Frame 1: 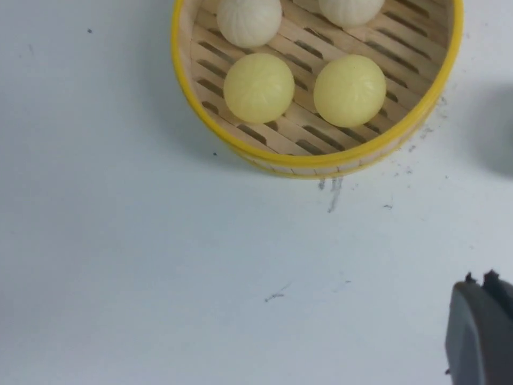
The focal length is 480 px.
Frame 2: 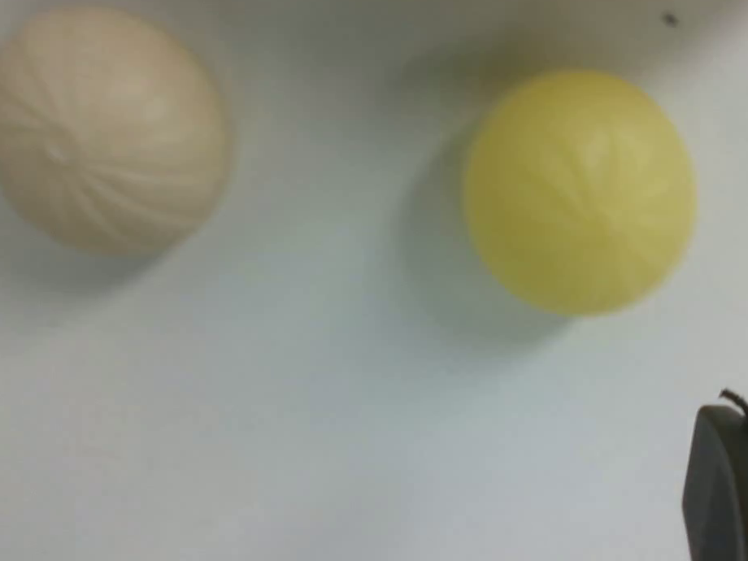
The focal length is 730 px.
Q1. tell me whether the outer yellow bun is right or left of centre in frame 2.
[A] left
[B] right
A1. B

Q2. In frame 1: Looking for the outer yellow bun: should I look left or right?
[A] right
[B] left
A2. A

